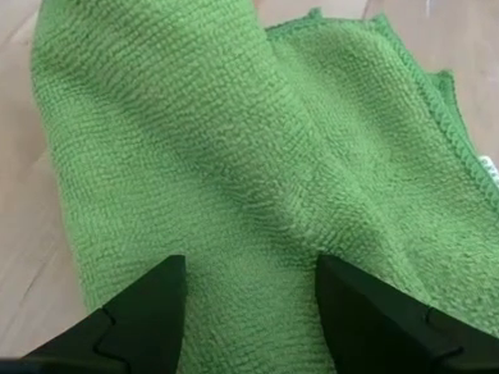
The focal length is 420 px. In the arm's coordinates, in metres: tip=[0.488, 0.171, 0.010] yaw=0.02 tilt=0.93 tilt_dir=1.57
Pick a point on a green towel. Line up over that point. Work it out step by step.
Green towel: pixel (247, 197)
Spot straight below the gripper: (257, 273)
Gap right in the image ≈ -0.003 m
Gap up in the image ≈ 0.019 m
Image right, in the arm's axes = (cos(yaw), sin(yaw)) = (cos(0.02), sin(0.02)) = (1.000, 0.020)
Image up, in the arm's axes = (-sin(yaw), cos(yaw)) = (-0.020, 1.000)
Move = gap right × image right + gap up × image up = -0.003 × (1.000, 0.020) + 0.019 × (-0.020, 1.000) = (-0.003, 0.019) m
New position = tip + move = (0.488, 0.171) + (-0.003, 0.019) = (0.485, 0.190) m
Length of the move = √((-0.003)² + 0.019²) = 0.019 m
Lined up before moving (within 0.02 m)? 0.019 < 0.02, so yes
